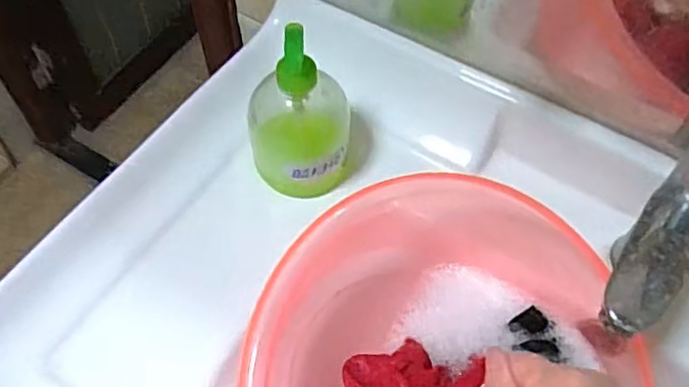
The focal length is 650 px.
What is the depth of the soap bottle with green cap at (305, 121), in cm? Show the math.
Endpoints: (297, 22), (296, 197)
Real span ≈ 14.2 cm
Span in pixels = √((297 − 296)² + (197 − 22)²) = 175 px
Depth = focal length × real span ÷ span in pixels = 650 × 14.2 ÷ 175 = 52.7 cm
